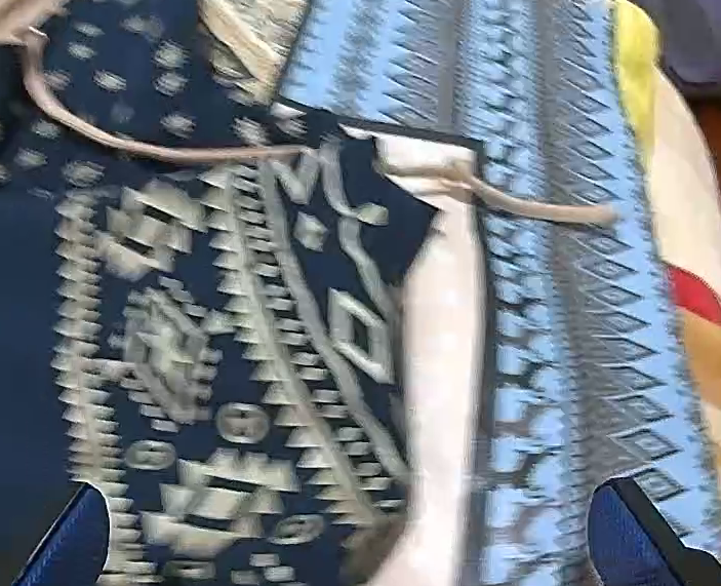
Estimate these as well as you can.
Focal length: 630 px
farther item, the blue patchwork bedspread at (556,251) vs the spot at pixel (683,118):
The spot at pixel (683,118)
distance from camera to the spot at pixel (686,259):
32.1 cm
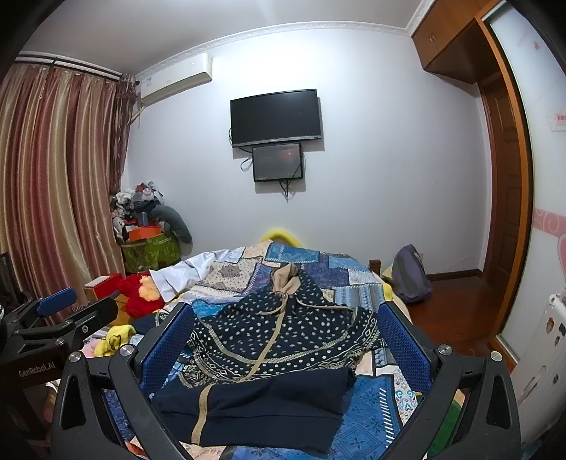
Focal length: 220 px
farther item, the backpack at (410,276) vs the spot at pixel (236,173):
The spot at pixel (236,173)
distance from camera to the spot at pixel (446,106):
132.0 cm
